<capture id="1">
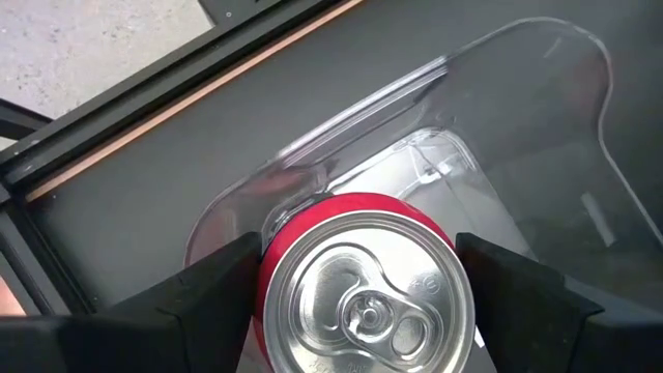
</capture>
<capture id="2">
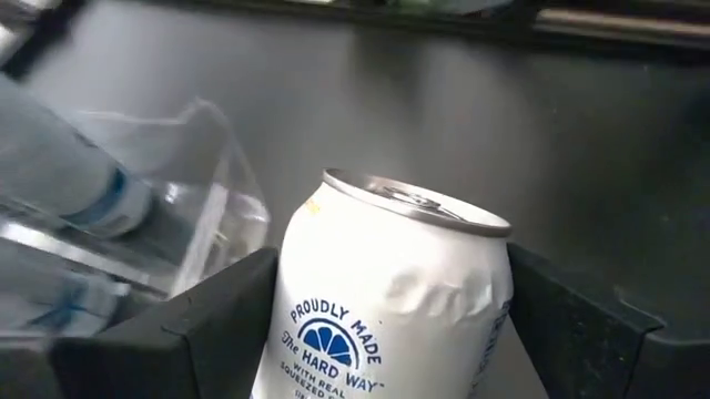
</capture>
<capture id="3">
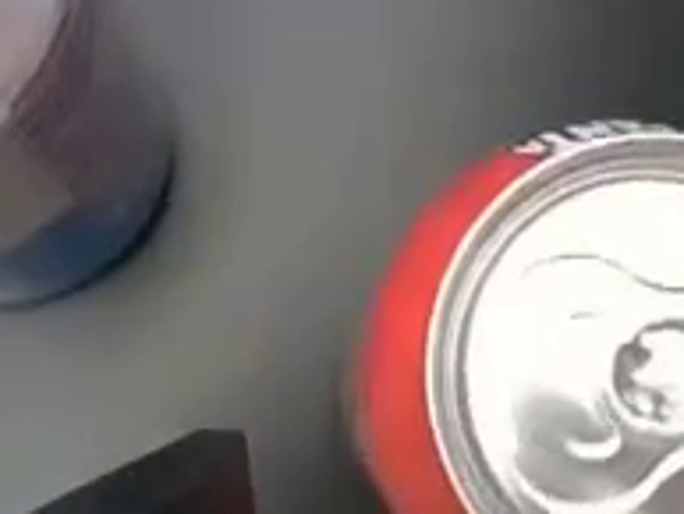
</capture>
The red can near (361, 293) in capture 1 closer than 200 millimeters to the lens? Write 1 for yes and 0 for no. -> 1
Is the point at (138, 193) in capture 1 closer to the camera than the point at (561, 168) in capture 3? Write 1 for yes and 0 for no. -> 0
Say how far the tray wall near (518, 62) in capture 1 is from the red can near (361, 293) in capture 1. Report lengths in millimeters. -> 215 millimeters
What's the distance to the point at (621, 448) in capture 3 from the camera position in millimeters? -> 115 millimeters
